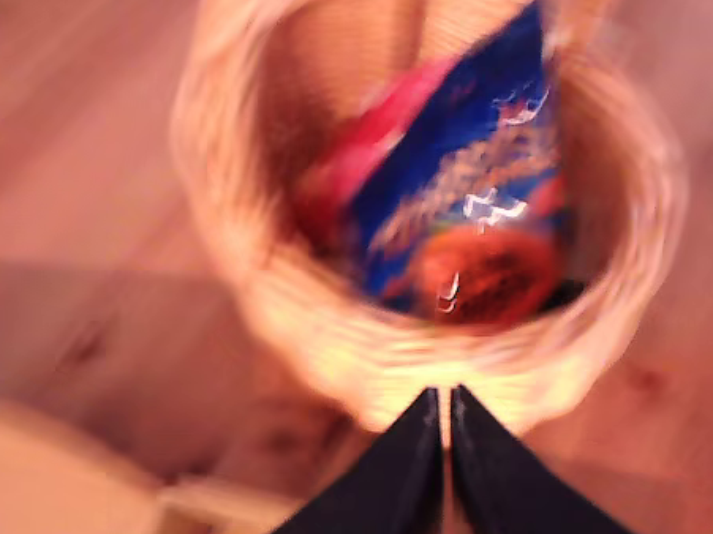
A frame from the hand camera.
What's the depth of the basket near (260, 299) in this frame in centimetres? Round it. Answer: 28
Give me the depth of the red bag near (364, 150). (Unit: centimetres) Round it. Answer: 32
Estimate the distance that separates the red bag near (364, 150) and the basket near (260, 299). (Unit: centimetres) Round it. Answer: 8
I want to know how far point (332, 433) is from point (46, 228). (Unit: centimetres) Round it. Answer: 20
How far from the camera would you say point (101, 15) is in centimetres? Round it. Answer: 48
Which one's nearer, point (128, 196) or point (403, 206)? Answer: point (403, 206)
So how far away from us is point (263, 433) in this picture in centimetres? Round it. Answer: 35
